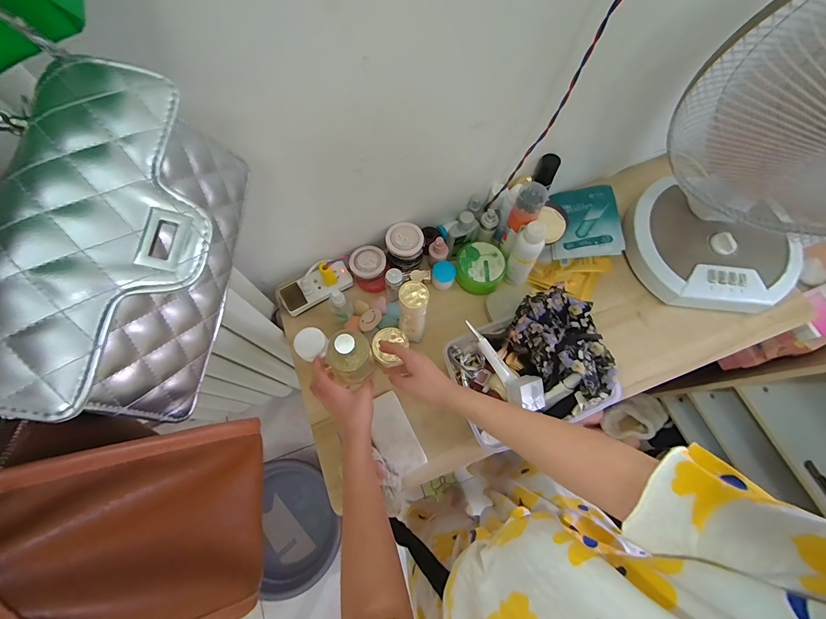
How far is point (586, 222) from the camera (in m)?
0.753
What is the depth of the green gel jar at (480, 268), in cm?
73.0
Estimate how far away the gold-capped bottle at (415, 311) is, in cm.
60.0
